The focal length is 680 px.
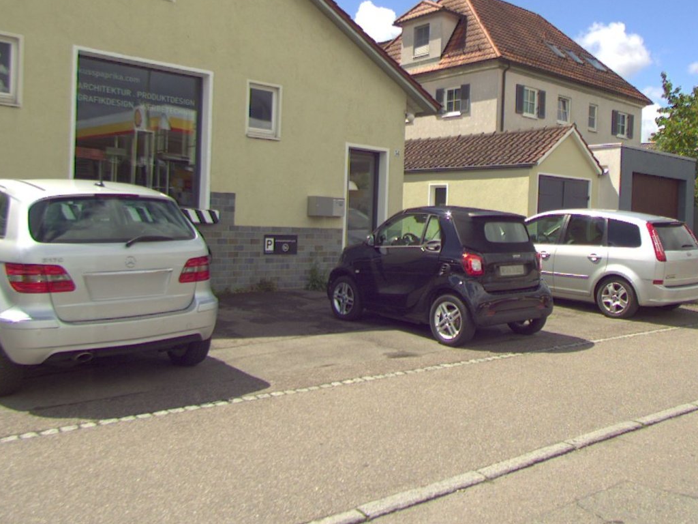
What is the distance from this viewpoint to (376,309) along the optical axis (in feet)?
28.9

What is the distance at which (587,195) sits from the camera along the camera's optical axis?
57.3ft

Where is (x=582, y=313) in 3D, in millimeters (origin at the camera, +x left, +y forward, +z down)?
(-3531, 10061, 751)

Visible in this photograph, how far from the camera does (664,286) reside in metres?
9.57

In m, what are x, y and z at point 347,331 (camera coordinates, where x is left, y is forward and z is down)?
(0.01, 8.16, 0.79)

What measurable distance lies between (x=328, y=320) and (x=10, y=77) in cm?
511

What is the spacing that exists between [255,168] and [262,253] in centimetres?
137

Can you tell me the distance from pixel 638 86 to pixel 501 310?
29.9 meters

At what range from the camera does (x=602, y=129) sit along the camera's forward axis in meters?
30.7

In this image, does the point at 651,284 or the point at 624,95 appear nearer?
the point at 651,284

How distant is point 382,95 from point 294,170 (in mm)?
2470

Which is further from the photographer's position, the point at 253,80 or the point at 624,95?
the point at 624,95

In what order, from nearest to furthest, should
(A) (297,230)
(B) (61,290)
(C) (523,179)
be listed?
(B) (61,290), (A) (297,230), (C) (523,179)

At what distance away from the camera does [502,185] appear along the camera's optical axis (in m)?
16.5

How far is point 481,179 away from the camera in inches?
670

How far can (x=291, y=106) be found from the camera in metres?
11.6

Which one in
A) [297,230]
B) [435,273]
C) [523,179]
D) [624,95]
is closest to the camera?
[435,273]

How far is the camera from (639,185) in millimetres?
18338

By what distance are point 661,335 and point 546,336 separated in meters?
1.64

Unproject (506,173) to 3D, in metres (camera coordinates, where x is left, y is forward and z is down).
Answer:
(-3.91, 16.40, -2.10)

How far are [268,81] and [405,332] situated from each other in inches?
209

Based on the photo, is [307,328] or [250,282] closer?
[307,328]

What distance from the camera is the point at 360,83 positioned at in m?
12.5
